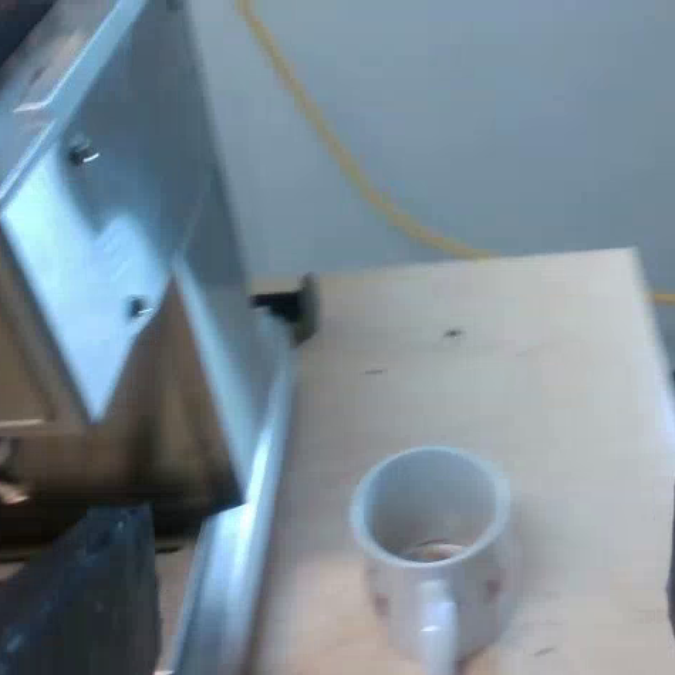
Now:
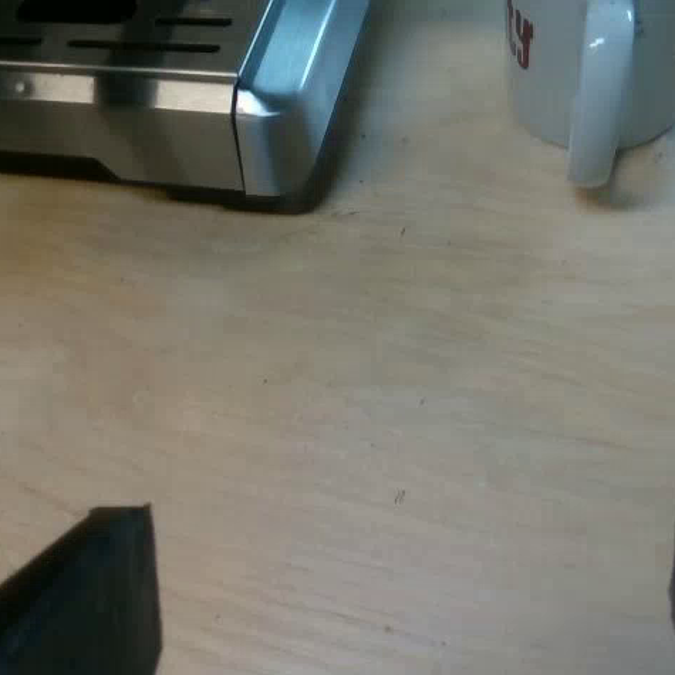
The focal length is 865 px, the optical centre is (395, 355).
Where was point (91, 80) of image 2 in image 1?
out of view
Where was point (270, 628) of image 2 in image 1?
out of view
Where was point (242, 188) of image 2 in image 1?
out of view
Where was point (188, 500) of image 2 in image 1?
out of view
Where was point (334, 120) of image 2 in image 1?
[243, 659]
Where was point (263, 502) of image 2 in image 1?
out of view
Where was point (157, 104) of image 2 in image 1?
out of view
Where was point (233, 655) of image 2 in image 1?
out of view
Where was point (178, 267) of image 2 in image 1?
out of view
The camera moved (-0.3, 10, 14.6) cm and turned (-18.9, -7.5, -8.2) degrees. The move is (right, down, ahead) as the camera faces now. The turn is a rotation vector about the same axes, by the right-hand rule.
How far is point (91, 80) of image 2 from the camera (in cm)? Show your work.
Match in image 1: out of view, so can't triangulate
Depth ≈ 34.5 cm
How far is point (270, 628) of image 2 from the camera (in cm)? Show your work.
Match in image 1: out of view, so can't triangulate
Depth ≈ 27.9 cm
